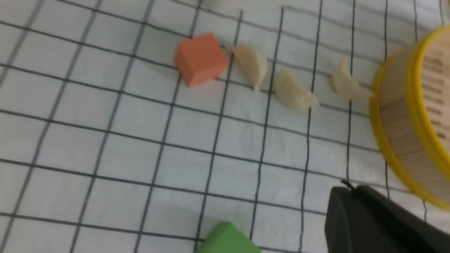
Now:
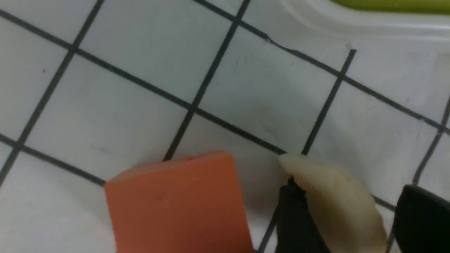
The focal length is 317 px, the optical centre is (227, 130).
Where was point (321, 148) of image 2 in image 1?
[235, 48]
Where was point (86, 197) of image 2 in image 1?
[155, 76]
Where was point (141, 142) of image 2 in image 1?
[170, 55]
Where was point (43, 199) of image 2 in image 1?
[140, 79]
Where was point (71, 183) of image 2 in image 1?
[149, 73]
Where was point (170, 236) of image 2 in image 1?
[194, 59]
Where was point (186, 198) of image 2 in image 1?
[195, 48]
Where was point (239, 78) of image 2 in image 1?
[198, 29]
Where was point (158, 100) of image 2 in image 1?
[171, 41]
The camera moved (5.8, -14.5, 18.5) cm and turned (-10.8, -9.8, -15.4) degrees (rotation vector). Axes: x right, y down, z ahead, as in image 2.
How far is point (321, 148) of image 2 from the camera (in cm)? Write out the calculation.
In image 1: (235, 48)
Lens distortion: small
Without the rotation = (235, 48) rotated by (10.8, 9.8, 15.4) degrees = (324, -9)
Parallax in y = -9 − 148 = -157 px
Pixels from centre = -9 − 130 = -139 px
Depth = (focal length × move down − pixels from centre × move ahead) ÷ parallax = (317 × (-14.5) − (-139) × 18.5) ÷ (-157) = (-4596.5 − (-2571.5)) ÷ (-157) = -2025 ÷ (-157) = 12.9 cm
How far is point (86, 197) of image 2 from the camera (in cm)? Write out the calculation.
In image 1: (155, 76)
Lens distortion: small
Without the rotation = (155, 76) rotated by (10.8, 9.8, 15.4) degrees = (233, 3)
Parallax in y = 3 − 197 = -194 px
Pixels from centre = 3 − 130 = -127 px
Depth = (focal length × move down − pixels from centre × move ahead) ÷ parallax = (317 × (-14.5) − (-127) × 18.5) ÷ (-194) = (-4596.5 − (-2349.5)) ÷ (-194) = -2247 ÷ (-194) = 11.6 cm
